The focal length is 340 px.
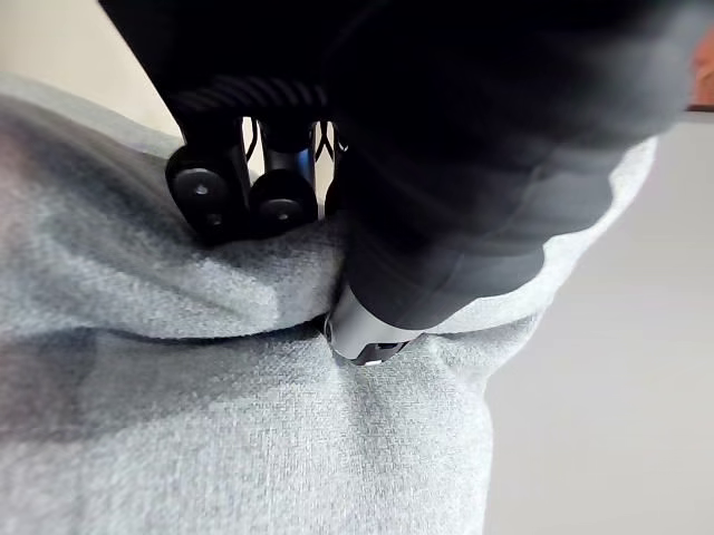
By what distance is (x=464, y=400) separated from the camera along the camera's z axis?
0.392 feet

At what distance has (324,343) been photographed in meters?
0.106

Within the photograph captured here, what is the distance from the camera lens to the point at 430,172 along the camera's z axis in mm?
57

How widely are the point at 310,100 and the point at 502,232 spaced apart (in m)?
0.048

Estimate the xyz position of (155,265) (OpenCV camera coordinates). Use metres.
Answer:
(-0.056, -0.003, 0.090)

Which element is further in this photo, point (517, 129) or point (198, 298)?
point (198, 298)

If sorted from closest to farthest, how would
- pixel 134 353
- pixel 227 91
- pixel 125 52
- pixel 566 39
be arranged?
pixel 566 39 < pixel 227 91 < pixel 134 353 < pixel 125 52

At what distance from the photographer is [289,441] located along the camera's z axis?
0.307 feet

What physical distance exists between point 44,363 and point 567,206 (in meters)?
0.138

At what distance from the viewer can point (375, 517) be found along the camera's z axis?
9.5 cm

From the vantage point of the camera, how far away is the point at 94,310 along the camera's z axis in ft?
0.299

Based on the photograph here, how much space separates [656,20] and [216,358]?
114 mm

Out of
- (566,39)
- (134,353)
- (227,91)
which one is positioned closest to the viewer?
(566,39)

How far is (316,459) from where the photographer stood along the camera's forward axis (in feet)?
0.308

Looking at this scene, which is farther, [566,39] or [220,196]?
[220,196]

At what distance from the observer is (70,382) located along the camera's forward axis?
0.098 metres

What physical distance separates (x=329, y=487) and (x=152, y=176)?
10.5 cm

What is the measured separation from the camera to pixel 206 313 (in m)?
0.093

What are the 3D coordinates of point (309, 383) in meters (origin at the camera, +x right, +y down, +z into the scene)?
(-0.016, 0.031, 0.099)

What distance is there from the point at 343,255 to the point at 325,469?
6.0 centimetres

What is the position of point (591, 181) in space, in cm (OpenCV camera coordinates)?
(3.9, -1.7, 5.9)

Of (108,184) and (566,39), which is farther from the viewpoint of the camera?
(108,184)

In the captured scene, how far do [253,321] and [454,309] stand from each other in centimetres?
5.4
